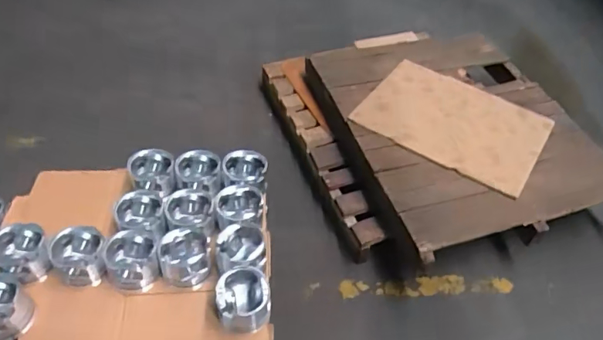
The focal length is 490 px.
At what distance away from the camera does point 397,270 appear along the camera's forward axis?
60.46 inches

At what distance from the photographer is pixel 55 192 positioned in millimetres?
1360

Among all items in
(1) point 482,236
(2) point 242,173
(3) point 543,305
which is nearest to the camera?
(2) point 242,173

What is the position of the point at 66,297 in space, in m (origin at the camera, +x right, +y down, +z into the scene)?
(-0.517, 0.282, 1.091)

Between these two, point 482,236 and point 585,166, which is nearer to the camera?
point 482,236

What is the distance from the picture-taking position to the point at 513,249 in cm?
162.6

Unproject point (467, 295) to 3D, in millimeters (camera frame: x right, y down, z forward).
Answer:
(537, 406, 1588)

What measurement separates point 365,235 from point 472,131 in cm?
54.3

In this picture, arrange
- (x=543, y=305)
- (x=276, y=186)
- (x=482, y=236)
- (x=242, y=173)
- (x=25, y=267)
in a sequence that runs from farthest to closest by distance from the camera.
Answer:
(x=276, y=186)
(x=543, y=305)
(x=482, y=236)
(x=242, y=173)
(x=25, y=267)

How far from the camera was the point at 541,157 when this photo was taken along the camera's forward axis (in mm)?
1735

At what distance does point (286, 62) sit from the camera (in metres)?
2.149

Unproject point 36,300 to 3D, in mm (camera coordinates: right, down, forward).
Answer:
(-575, 284, 1076)

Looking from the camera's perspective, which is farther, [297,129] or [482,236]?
[297,129]

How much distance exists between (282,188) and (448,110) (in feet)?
2.219

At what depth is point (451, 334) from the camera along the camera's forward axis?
156.6 centimetres

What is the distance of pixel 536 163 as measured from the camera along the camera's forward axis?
1690 millimetres

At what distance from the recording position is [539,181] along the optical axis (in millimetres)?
1634

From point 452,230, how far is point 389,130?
1.385 ft

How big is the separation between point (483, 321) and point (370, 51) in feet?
3.817

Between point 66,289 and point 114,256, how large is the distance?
133 millimetres

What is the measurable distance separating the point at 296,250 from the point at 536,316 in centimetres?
81.4

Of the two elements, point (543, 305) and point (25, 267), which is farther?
point (543, 305)

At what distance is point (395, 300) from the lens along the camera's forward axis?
5.079ft
